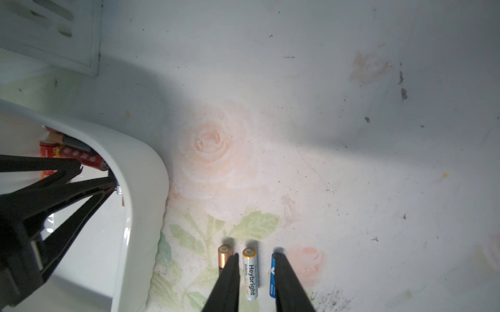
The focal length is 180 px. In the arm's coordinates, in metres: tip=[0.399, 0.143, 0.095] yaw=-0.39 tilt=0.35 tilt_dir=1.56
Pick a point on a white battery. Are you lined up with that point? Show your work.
White battery: at (250, 272)
Where the gripper would land: (262, 201)
Error right in the image ≈ -0.010 m
Error up in the image ≈ -0.067 m
Image right, in the arm's axes = (cos(yaw), sin(yaw)) = (cos(-0.39), sin(-0.39)) = (0.925, -0.380)
Image up, in the arm's axes = (-sin(yaw), cos(yaw)) = (0.380, 0.925)
Move = error right × image right + error up × image up = -0.010 × (0.925, -0.380) + (-0.067) × (0.380, 0.925) = (-0.035, -0.058) m
Goal = tip + move = (0.399, 0.143) + (-0.035, -0.058) = (0.364, 0.085) m
Distance to move = √((-0.035)² + (-0.058)²) = 0.068 m
Lined up (within 0.02 m)? 0.068 ≥ 0.02, so no
